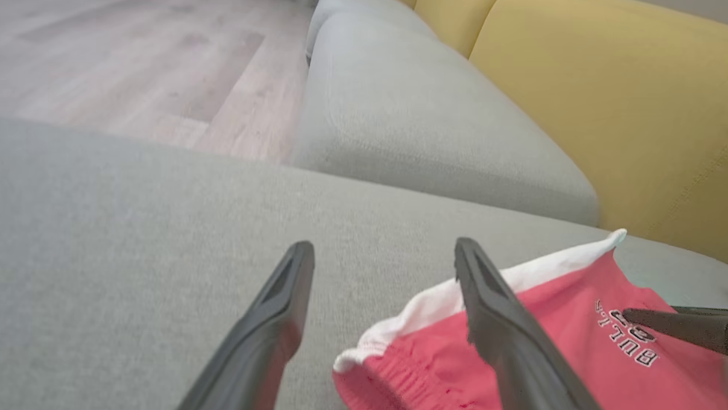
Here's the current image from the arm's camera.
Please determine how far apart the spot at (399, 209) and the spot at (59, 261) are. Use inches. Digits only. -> 9.8
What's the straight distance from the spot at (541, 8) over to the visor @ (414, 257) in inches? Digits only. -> No visor in view.
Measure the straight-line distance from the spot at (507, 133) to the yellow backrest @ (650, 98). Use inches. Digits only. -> 10.9
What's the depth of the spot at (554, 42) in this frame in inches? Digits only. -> 39.4
